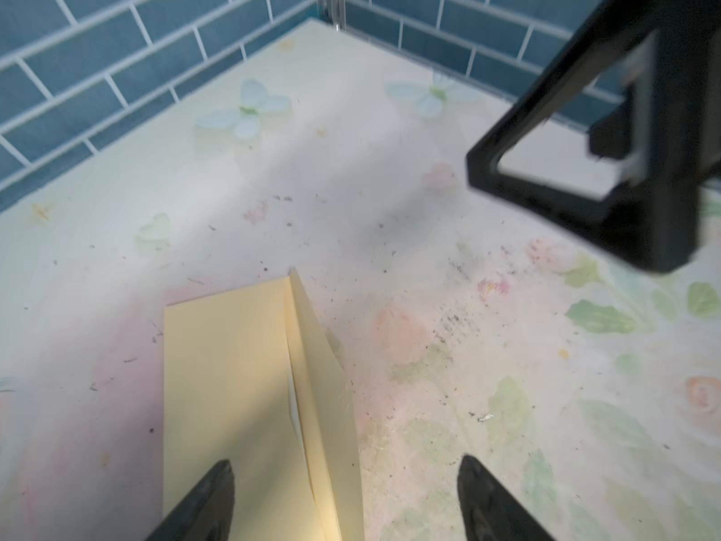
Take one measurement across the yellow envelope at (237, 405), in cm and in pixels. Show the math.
True size ≈ 14.4 cm
Edges: (164, 405), (351, 405)
Size in pixels = 351 - 164 = 187 px
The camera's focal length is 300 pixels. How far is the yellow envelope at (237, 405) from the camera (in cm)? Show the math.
Distance = focal length · true size / size in pixels = 300 · 14.4 / 187 = 23.1 cm
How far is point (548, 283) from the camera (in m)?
0.27
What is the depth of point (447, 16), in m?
0.42
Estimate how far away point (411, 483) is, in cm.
20.5
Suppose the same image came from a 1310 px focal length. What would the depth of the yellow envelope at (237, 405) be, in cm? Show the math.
Distance = focal length · true size / size in pixels = 1310 · 14.4 / 187 = 100.9 cm
